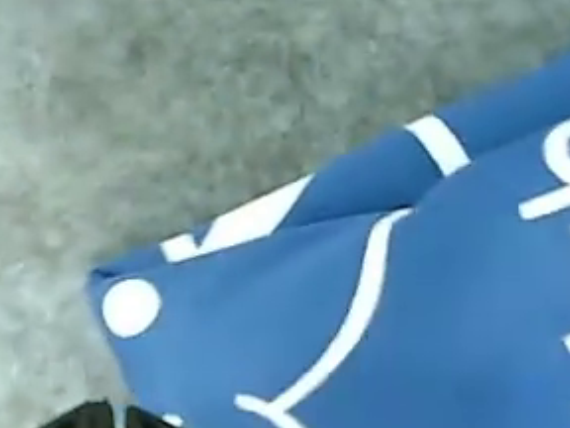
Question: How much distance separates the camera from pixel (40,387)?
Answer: Close to 15.7 centimetres.

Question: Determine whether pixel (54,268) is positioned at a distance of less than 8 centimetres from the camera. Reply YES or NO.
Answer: NO

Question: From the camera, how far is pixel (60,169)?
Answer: It's about 14.8 centimetres away.

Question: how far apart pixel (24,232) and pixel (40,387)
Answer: About 2.9 centimetres apart.

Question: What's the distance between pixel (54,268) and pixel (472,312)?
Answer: About 7.0 centimetres, straight-line.

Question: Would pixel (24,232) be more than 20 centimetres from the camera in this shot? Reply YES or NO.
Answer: NO

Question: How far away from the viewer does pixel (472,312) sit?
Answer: Estimated at 15.3 centimetres.

